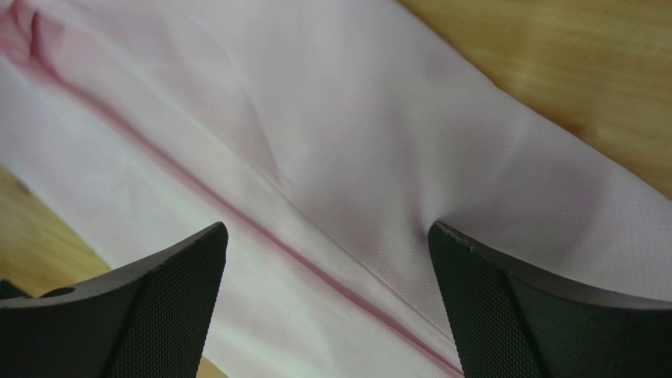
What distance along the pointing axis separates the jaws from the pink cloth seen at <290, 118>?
4.8cm along the approach axis.

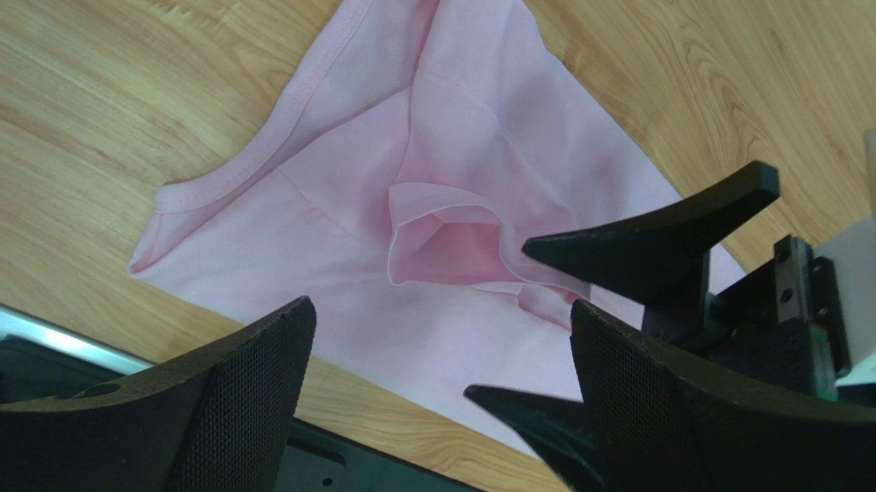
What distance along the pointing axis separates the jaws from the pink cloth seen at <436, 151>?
14.0cm along the approach axis.

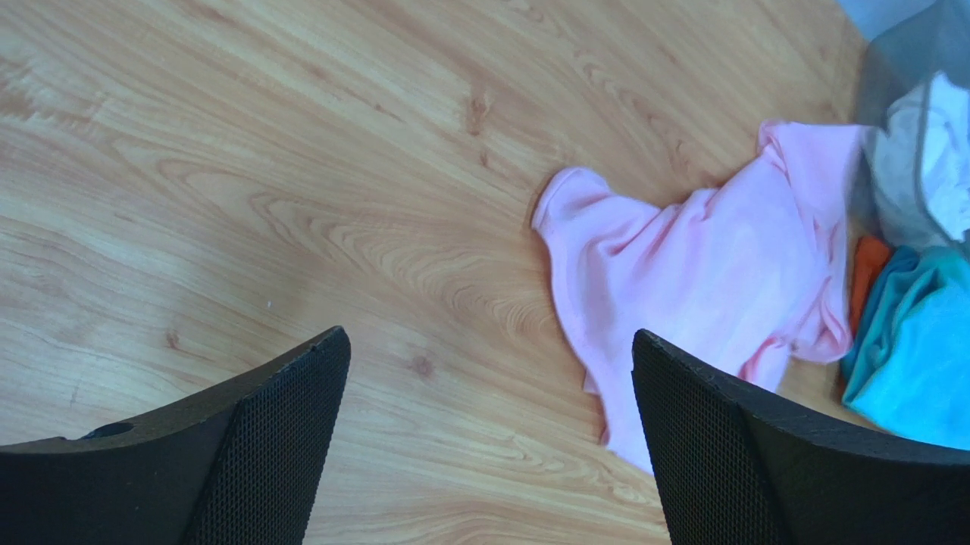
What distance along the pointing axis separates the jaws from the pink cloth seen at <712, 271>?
19.0cm along the approach axis.

